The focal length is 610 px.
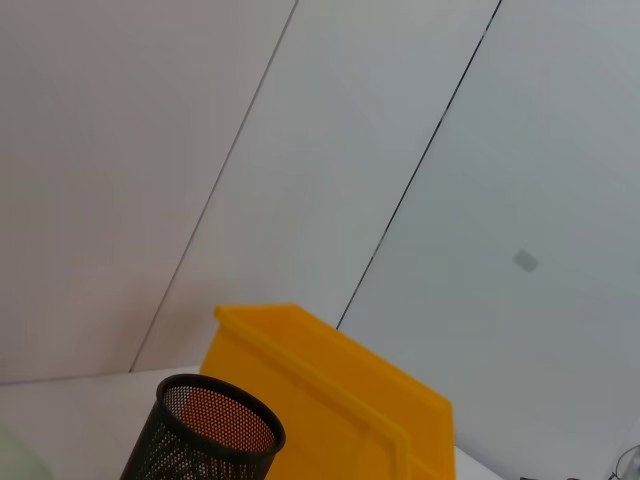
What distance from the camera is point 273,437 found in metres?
0.381

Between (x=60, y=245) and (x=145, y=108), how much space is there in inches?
4.76

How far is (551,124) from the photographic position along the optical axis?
0.822m

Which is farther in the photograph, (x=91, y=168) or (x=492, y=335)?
(x=492, y=335)

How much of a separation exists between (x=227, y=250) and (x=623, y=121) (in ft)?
1.744

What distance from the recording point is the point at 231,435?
0.407m

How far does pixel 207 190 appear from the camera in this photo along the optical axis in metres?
0.560

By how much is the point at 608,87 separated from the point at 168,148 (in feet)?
1.936

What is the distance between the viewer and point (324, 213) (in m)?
0.747

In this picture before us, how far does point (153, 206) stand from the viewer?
0.516 metres

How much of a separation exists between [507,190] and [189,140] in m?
0.494

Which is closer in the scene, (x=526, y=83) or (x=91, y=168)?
(x=91, y=168)

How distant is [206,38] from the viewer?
0.481 meters

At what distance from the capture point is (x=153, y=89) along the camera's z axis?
0.462 metres

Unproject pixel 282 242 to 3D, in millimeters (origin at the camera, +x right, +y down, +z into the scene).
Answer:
(-35, -1, 701)

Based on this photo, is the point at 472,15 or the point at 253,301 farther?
the point at 472,15

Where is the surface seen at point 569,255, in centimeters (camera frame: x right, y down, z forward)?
(33.2, 1.6, 79.7)
